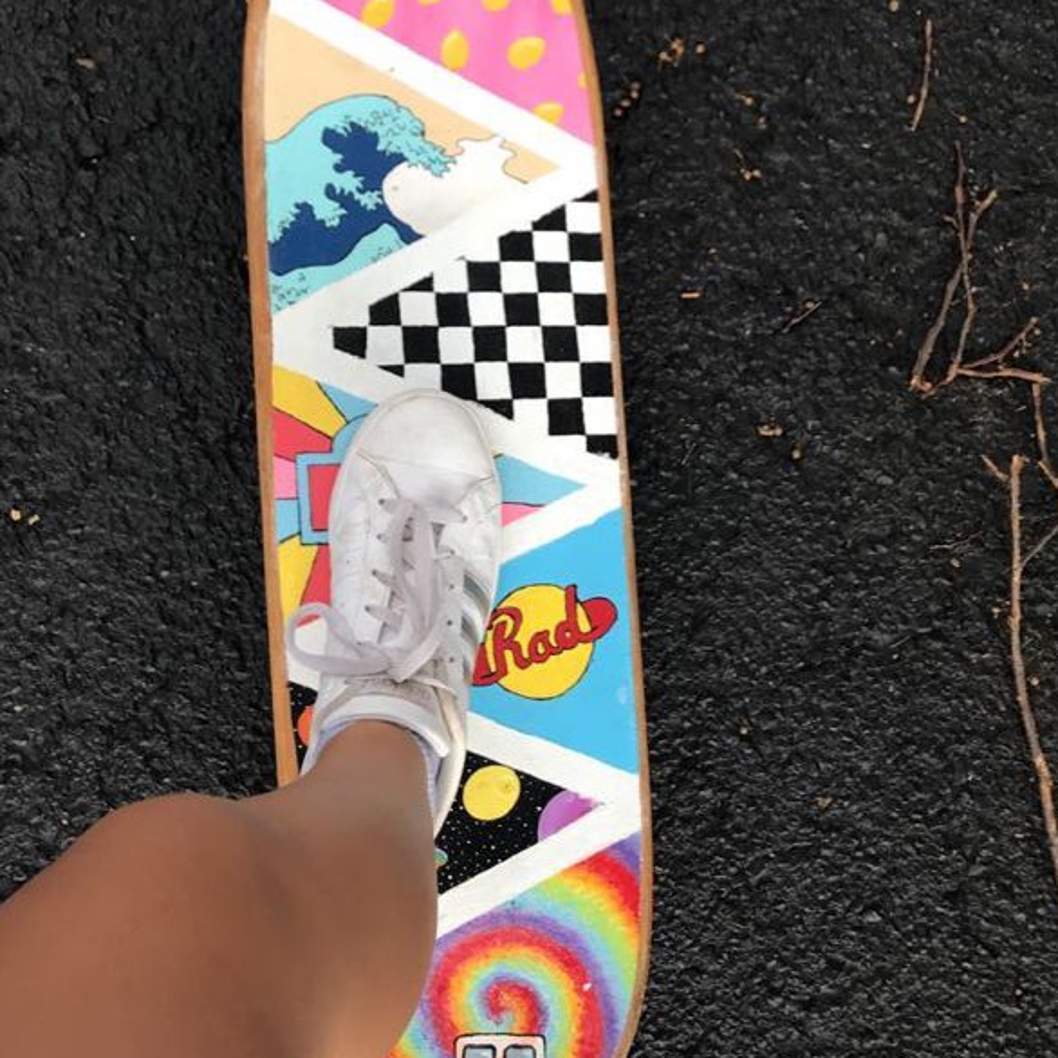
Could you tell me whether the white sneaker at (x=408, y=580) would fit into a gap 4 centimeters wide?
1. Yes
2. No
2.
